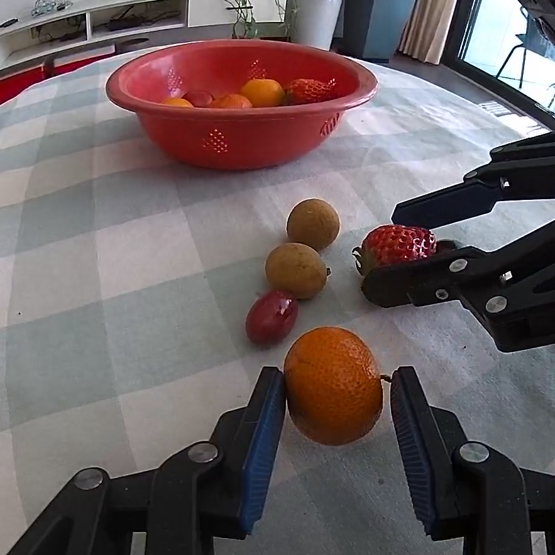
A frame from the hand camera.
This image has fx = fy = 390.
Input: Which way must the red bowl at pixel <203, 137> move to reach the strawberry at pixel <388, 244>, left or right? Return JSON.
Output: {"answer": "right"}
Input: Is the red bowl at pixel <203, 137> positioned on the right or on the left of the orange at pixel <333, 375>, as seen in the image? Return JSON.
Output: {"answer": "left"}
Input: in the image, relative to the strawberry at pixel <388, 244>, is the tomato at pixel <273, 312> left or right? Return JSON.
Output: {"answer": "left"}
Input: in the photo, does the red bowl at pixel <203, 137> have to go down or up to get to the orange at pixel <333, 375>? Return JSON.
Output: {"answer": "down"}
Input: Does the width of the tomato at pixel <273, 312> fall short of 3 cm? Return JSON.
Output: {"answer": true}
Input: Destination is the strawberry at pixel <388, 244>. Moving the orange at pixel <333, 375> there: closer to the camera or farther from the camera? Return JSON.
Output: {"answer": "farther"}
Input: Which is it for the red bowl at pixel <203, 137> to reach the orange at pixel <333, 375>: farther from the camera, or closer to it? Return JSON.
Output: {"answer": "closer"}
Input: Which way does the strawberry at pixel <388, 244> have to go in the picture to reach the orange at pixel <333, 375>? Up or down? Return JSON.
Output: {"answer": "down"}
